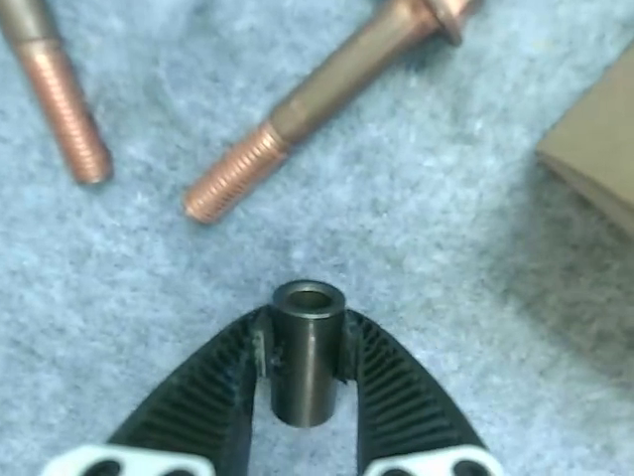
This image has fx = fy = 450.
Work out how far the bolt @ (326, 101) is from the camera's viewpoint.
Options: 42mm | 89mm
89mm

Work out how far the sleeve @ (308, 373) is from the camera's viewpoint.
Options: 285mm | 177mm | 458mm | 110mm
110mm

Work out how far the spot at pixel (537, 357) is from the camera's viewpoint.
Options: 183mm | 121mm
121mm

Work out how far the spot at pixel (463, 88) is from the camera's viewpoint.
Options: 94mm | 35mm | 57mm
94mm

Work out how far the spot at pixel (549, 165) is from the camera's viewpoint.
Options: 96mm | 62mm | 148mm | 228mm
96mm

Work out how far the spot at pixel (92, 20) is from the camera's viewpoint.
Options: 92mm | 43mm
92mm

